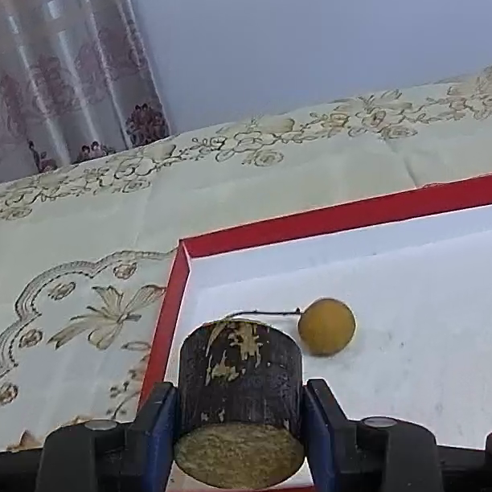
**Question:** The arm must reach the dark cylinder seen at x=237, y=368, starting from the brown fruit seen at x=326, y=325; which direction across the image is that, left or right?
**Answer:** left

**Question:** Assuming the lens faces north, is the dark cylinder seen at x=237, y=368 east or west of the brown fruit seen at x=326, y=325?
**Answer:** west

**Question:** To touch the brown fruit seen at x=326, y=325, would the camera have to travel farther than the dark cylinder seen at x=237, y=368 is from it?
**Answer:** yes

